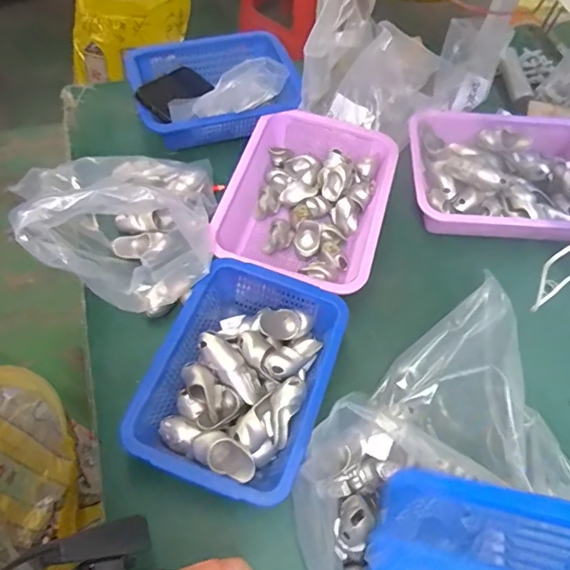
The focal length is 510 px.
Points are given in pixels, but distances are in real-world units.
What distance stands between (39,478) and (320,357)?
2.470ft

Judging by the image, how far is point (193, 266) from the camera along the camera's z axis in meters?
0.652

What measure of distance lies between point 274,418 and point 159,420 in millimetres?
134

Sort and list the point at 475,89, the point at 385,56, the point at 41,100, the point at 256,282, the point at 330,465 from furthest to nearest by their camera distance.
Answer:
1. the point at 41,100
2. the point at 475,89
3. the point at 385,56
4. the point at 256,282
5. the point at 330,465

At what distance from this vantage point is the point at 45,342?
4.329ft

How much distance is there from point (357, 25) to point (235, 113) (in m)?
0.226

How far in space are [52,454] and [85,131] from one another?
639 millimetres

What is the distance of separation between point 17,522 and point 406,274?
2.821 ft

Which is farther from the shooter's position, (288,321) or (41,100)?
(41,100)

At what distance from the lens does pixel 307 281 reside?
0.670 m

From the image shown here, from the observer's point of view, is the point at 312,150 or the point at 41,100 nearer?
the point at 312,150

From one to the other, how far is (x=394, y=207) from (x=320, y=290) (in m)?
0.252

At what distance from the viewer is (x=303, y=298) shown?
0.664 m

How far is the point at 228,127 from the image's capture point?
842 mm

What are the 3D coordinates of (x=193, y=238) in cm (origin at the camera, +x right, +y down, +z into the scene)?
(-11.9, -6.1, 66.5)

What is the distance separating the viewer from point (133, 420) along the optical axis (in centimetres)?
55.7

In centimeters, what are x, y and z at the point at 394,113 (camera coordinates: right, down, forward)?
(18.5, -29.0, 85.4)

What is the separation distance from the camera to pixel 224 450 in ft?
1.835

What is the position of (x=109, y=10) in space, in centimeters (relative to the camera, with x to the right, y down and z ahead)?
(-40.3, -63.0, 117.2)

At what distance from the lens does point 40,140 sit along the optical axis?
170.6cm

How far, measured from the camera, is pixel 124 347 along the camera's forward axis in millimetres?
683

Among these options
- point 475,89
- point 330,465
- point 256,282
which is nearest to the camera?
point 330,465

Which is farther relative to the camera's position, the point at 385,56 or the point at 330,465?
the point at 385,56
